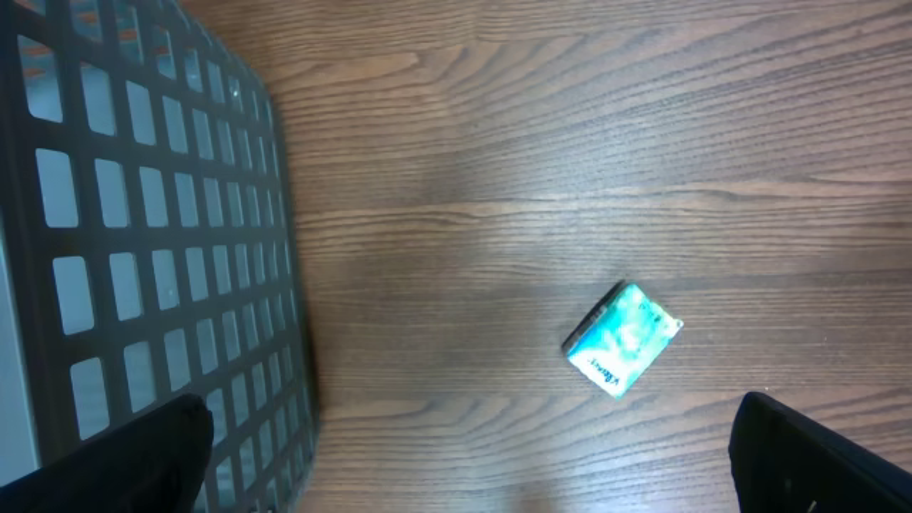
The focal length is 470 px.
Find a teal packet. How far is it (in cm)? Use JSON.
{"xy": [629, 328], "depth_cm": 33.5}
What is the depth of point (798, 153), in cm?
34.0
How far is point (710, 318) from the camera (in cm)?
35.6
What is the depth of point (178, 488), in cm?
7.9
